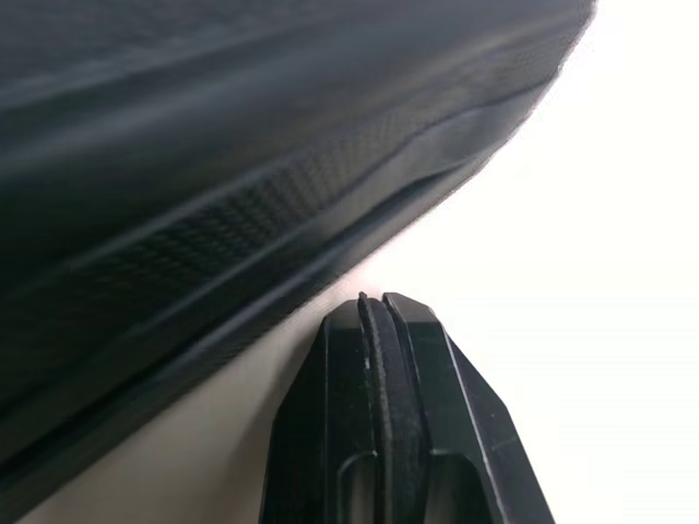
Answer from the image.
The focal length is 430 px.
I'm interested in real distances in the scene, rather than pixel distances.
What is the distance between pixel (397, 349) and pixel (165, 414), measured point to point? 49 millimetres
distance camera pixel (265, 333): 94 millimetres
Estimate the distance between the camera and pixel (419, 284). 107 millimetres
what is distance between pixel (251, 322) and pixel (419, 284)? 42 millimetres
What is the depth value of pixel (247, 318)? 88 millimetres
